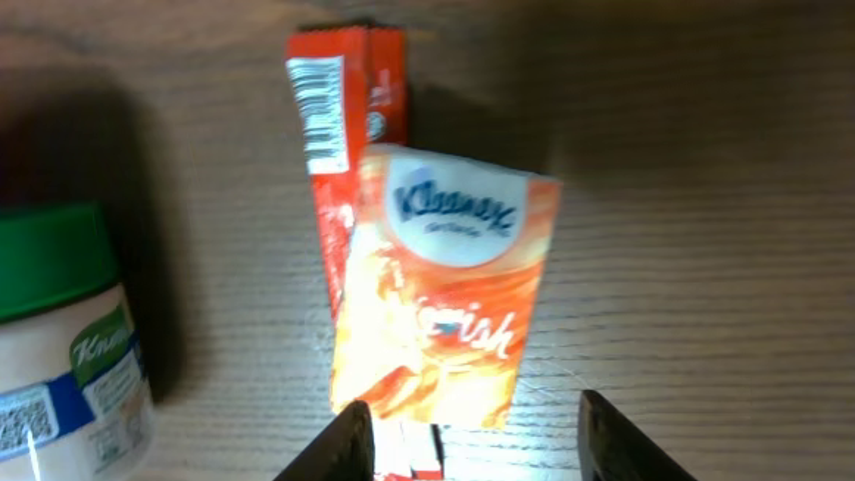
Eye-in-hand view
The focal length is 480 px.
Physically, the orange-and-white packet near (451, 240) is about 0.068m in length.
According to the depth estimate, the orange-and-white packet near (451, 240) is 0.111m from the camera.
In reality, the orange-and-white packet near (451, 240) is 0.046m wide.
